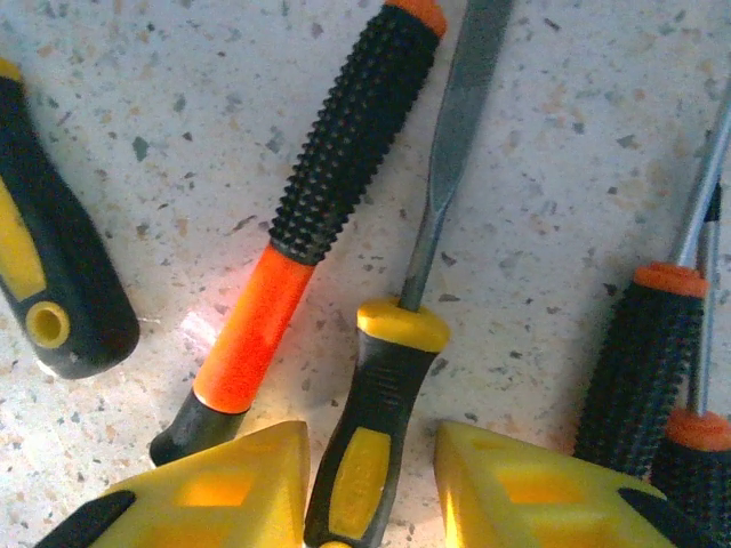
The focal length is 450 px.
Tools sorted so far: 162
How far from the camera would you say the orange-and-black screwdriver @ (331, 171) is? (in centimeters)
approximately 7.4 centimeters
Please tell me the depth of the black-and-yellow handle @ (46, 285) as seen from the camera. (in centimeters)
approximately 7.6 centimeters
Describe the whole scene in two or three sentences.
Several hand tools with black handles and yellow or orange parts lie on a pale speckled surface. Yellow gripper fingers reach in from the bottom, on either side of a tool with a flat metal blade.
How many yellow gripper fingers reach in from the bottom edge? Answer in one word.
Two
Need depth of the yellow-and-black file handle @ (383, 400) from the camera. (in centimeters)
approximately 8.2 centimeters
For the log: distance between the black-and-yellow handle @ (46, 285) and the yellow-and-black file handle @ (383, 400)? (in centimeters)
approximately 6.2 centimeters
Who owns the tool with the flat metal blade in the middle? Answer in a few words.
Can't tell from the photo.
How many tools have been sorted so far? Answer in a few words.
162 tools
